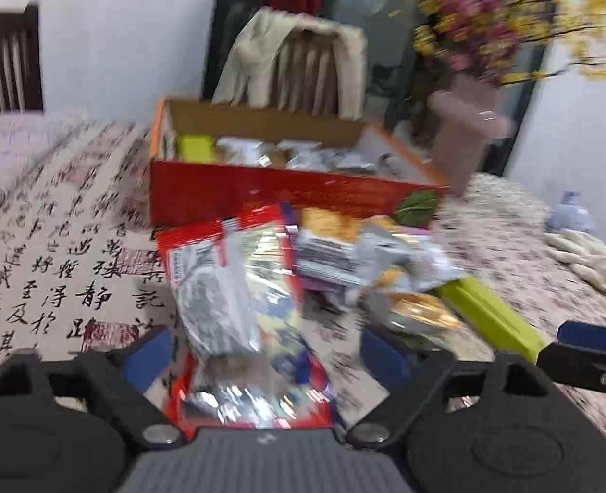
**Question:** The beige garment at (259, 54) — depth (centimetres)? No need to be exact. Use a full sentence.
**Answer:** From the viewpoint of this photo, the beige garment at (259, 54) is 103 cm away.

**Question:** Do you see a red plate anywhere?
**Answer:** No

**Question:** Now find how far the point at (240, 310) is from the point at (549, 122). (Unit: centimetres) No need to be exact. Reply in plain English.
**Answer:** Straight-line distance, the point at (549, 122) to the point at (240, 310): 290 cm.

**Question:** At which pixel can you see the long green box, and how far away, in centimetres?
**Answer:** (490, 312), 29 cm

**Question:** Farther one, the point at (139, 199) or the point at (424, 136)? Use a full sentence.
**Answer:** From the camera's viewpoint, the farther of the point at (139, 199) and the point at (424, 136) is the point at (424, 136).

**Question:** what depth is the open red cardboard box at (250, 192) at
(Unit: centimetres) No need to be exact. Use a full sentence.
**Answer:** The depth of the open red cardboard box at (250, 192) is 32 cm.

